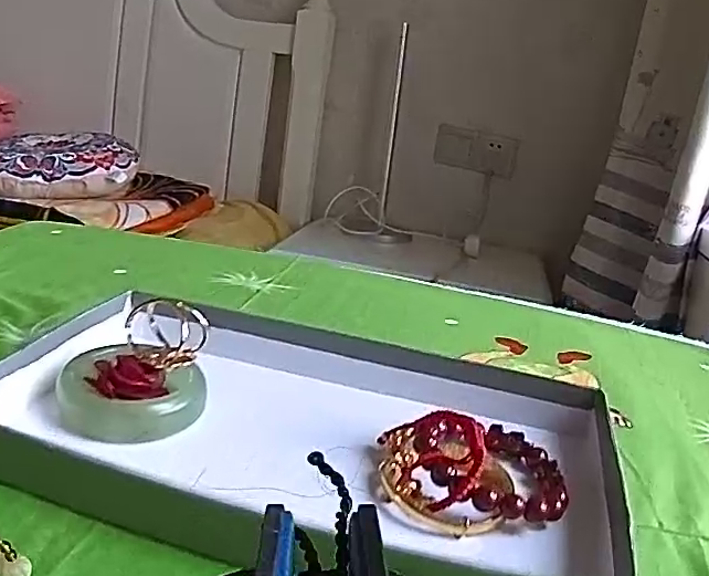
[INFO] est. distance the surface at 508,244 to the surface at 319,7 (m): 0.68
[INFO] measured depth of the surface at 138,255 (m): 0.60
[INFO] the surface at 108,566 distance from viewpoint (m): 0.23
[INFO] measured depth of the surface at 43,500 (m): 0.26
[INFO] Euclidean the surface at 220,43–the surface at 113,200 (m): 0.49
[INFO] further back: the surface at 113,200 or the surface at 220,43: surface at 220,43
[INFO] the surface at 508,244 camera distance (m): 1.52
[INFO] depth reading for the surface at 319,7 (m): 1.43
